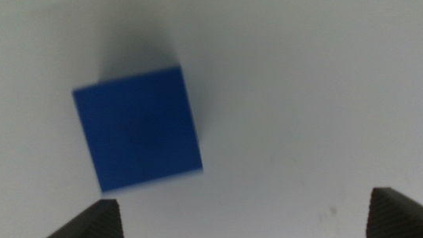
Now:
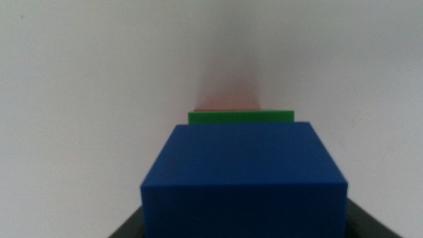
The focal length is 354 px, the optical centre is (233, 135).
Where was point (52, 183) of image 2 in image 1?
[359, 66]
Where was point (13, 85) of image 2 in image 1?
out of view
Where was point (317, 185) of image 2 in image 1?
on the gripper
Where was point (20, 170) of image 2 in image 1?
[322, 59]
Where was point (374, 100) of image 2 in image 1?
out of view
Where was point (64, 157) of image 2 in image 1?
[368, 32]
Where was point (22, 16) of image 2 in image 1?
out of view
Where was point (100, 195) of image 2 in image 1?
[410, 68]
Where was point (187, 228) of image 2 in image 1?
moved
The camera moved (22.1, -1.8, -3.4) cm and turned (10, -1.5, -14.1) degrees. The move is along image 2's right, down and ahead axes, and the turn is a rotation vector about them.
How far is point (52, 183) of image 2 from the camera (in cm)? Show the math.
Match in image 1: (359, 66)
Lens distortion: small
Without the rotation = (359, 66) rotated by (-10, 1.5, 14.1) degrees = (374, 161)
Disparity in x = 374 - 52 = 322 px
Pixels from centre = 374 - 233 = 141 px
Depth = (focal length * move right - pixels from centre * move ahead) / disparity = (354 * 22.1 - 141 * (-3.4)) / 322 = (7823.4 - (-479.4)) / 322 = 8302.8 / 322 = 25.8 cm
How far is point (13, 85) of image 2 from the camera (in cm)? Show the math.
Match in image 1: out of view, so can't triangulate
Estimated depth ≈ 25.4 cm
